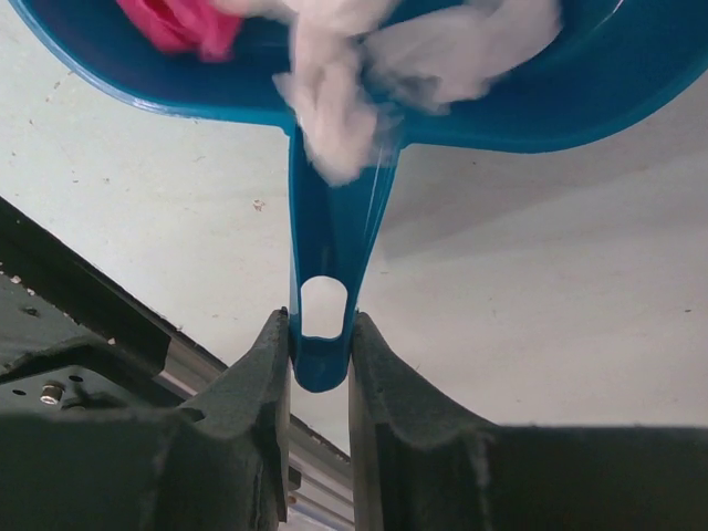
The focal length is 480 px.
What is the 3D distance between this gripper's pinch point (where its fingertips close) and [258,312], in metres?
0.048

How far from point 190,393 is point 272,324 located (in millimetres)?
140

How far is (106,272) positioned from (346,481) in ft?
0.880

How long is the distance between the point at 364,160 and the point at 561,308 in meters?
0.125

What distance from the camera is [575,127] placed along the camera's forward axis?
0.086m

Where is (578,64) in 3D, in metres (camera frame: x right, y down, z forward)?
(0.045, -0.040, 0.097)

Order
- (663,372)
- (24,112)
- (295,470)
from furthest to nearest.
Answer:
(295,470), (663,372), (24,112)

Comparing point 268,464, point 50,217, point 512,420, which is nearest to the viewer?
point 268,464

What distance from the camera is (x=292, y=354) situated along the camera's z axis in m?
0.124

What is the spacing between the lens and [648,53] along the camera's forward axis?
8.7 cm

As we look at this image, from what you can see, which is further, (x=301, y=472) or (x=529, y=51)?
(x=301, y=472)

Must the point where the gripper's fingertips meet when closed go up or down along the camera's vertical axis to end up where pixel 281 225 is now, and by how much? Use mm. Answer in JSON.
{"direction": "up", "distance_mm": 30}

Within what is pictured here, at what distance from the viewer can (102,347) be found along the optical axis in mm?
207

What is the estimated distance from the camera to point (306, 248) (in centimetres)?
10.7

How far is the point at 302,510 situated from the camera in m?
0.415

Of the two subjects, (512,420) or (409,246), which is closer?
(409,246)

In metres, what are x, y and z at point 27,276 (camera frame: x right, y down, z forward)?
(-0.122, 0.004, 0.171)

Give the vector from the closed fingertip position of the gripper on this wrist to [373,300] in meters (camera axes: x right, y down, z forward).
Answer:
(0.017, -0.004, 0.032)

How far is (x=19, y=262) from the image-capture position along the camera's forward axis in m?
0.167

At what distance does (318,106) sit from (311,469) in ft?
1.002

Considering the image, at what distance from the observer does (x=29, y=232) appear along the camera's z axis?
158mm

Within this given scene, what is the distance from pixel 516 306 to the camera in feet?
0.604

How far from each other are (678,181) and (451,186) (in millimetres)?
63

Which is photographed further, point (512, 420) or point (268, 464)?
point (512, 420)

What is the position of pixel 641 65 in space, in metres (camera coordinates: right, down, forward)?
(0.051, -0.035, 0.087)

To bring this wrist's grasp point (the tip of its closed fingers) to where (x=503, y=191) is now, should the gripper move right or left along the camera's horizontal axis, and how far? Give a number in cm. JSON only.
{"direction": "right", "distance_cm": 5.3}

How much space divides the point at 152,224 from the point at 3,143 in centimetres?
4.5
